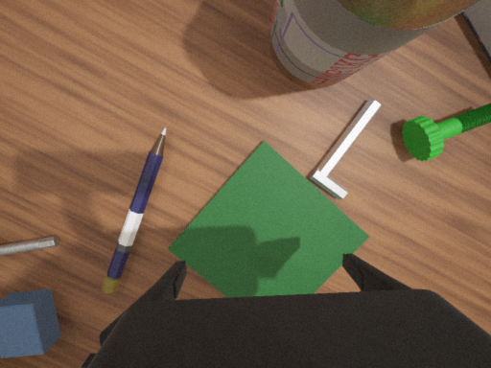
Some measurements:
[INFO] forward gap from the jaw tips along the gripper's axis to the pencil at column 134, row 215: 0.05 m.
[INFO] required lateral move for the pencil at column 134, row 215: Left.
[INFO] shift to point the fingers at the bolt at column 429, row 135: Right: 0.10 m, up: 0.07 m.
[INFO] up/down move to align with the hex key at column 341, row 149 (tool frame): Up: 0.06 m.
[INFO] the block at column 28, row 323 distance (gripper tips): 0.17 m.
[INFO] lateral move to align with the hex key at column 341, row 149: Right: 0.06 m.
